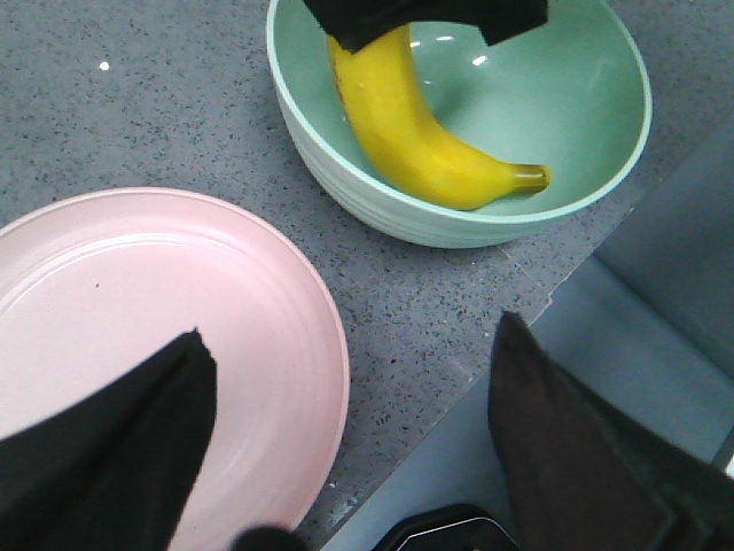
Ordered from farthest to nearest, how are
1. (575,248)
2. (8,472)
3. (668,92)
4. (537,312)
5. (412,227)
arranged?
1. (668,92)
2. (575,248)
3. (537,312)
4. (412,227)
5. (8,472)

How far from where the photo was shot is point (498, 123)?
0.36 metres

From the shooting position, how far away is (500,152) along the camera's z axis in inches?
13.74

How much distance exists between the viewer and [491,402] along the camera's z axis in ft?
0.39

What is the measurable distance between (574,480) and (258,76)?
340 millimetres

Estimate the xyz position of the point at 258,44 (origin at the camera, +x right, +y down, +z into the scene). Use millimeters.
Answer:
(-74, -140, 385)

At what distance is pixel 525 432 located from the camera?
10.1 cm

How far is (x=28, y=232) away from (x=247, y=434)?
146 millimetres

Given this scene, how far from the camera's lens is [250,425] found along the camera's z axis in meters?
0.27

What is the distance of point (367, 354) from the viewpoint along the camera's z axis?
0.30m

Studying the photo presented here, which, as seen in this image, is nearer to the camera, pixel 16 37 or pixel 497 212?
pixel 497 212

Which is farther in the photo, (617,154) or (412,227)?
(617,154)

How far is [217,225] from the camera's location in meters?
0.30

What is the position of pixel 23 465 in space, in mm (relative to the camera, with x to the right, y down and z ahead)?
(-41, 26, 68)

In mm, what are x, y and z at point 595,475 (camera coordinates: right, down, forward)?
(32, 31, 79)

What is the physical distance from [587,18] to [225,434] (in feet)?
0.96

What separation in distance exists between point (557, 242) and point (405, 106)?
14.6 cm

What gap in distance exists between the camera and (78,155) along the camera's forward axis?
325 mm

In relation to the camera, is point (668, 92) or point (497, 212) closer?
point (497, 212)

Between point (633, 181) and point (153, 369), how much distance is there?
36.6 cm

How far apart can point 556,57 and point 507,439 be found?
0.937 feet

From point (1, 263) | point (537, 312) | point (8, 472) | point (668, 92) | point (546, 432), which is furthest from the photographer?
point (668, 92)

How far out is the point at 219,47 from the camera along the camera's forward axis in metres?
0.38
